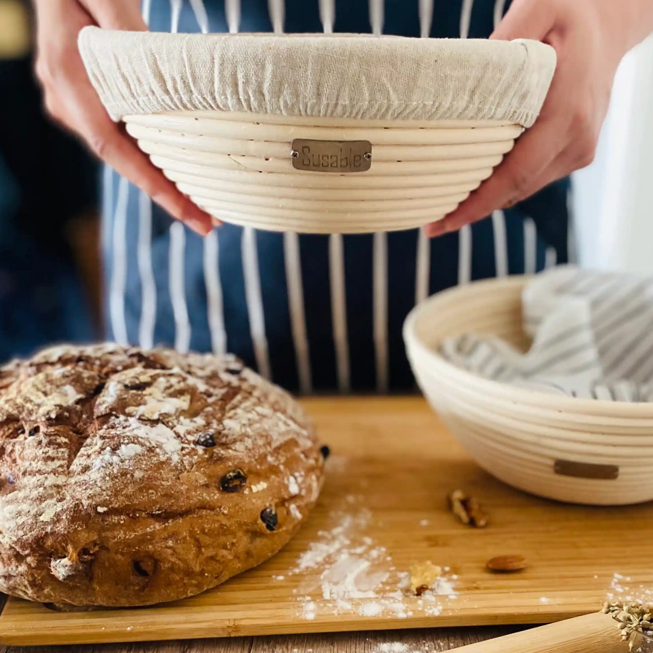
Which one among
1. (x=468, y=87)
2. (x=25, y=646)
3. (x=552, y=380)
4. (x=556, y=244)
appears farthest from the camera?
(x=556, y=244)

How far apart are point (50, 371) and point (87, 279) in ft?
4.47

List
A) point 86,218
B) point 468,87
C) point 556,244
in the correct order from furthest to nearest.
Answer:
point 86,218 → point 556,244 → point 468,87

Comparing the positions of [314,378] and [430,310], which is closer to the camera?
[430,310]

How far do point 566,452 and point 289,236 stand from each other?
1.47 ft

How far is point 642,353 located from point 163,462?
0.57 metres

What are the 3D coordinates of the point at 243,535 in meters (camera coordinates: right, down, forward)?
(-0.07, 0.18, 0.62)

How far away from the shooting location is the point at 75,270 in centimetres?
192

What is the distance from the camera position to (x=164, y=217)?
0.98 metres

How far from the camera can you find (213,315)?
3.30 ft

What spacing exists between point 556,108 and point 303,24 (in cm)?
35

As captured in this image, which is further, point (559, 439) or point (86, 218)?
point (86, 218)

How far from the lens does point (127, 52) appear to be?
49cm

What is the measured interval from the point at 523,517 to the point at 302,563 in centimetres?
23

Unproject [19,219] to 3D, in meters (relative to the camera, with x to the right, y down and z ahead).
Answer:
(-0.77, -0.27, 1.83)

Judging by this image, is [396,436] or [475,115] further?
[396,436]

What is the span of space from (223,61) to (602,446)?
0.46 meters

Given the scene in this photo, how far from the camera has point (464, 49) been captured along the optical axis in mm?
477

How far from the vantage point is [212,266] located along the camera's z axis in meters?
0.97

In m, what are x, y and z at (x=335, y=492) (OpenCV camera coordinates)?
(0.01, 0.17, 0.77)

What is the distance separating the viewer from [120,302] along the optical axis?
104 centimetres

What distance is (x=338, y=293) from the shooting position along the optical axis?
99cm

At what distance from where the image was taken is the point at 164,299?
1.01 m
